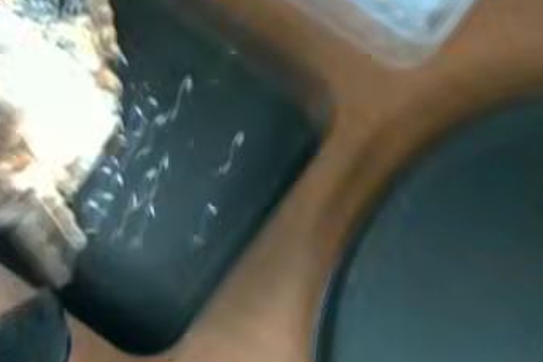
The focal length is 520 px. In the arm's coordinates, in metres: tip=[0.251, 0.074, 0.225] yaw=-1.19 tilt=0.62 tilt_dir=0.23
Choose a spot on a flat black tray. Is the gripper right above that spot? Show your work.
Flat black tray: pixel (210, 232)
Going straight down, the gripper lands at: (280, 245)
Offset right in the image ≈ -0.044 m
Offset up in the image ≈ 0.008 m
Image right, in the arm's axes = (cos(yaw), sin(yaw)) = (cos(-1.19), sin(-1.19)) = (0.372, -0.928)
Image up, in the arm's axes = (-sin(yaw), cos(yaw)) = (0.928, 0.372)
Move = offset right × image right + offset up × image up = -0.044 × (0.372, -0.928) + 0.008 × (0.928, 0.372) = (-0.009, 0.044) m
New position = tip + move = (0.251, 0.074) + (-0.009, 0.044) = (0.242, 0.118) m
Distance to move = √((-0.009)² + 0.044²) = 0.045 m
Lined up (within 0.02 m)? 0.045 ≥ 0.02, so no
